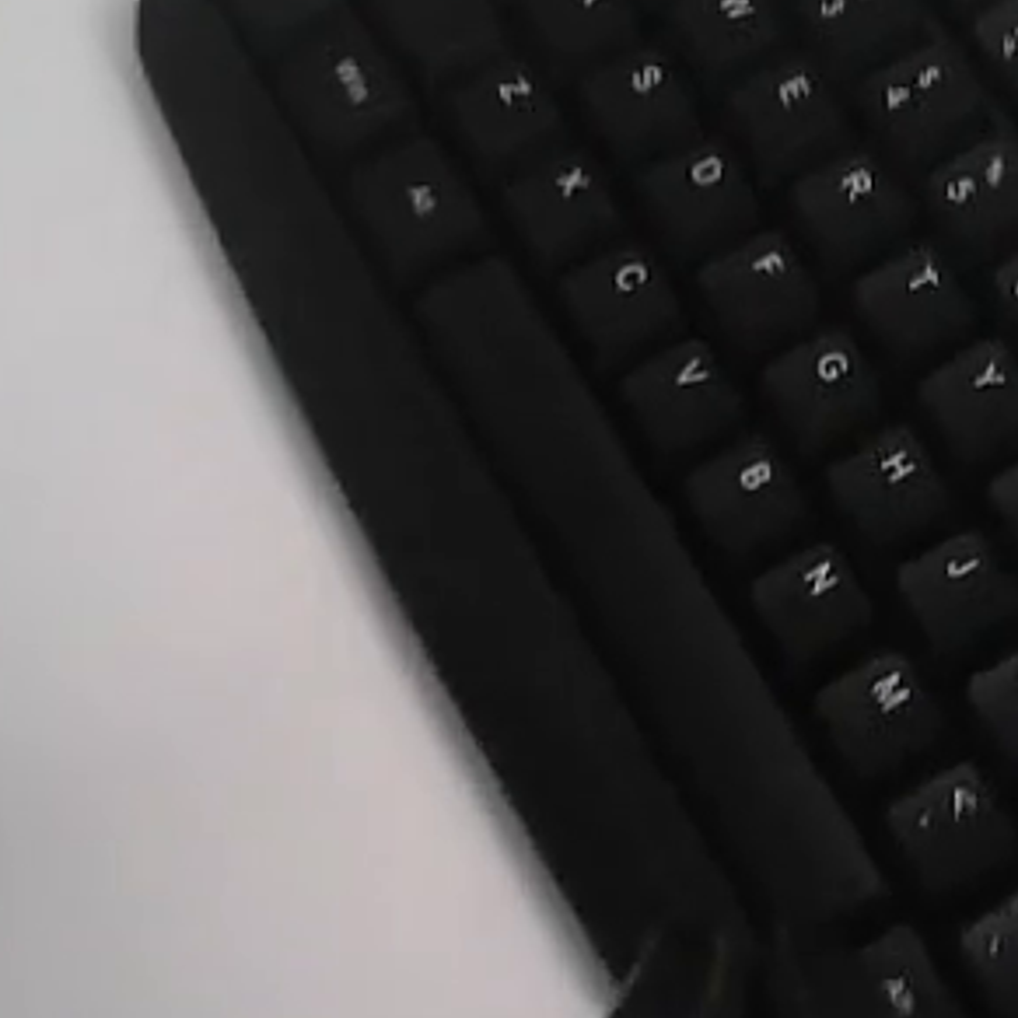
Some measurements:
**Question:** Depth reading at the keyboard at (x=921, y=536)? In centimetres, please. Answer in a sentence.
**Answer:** Measured from the camera, the keyboard at (x=921, y=536) is 25.0 centimeters away.

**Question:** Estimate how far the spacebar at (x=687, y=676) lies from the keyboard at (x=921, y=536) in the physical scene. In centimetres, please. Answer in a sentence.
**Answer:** The direct distance between the keyboard at (x=921, y=536) and the spacebar at (x=687, y=676) works out to 4.0 centimeters.

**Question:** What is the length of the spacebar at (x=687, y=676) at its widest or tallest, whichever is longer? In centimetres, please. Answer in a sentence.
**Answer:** The longest visible dimension of the spacebar at (x=687, y=676) is 11.4 centimeters.

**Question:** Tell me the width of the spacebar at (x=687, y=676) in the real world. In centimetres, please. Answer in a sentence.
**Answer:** The span of the spacebar at (x=687, y=676) from edge to edge is 1.7 centimeters.

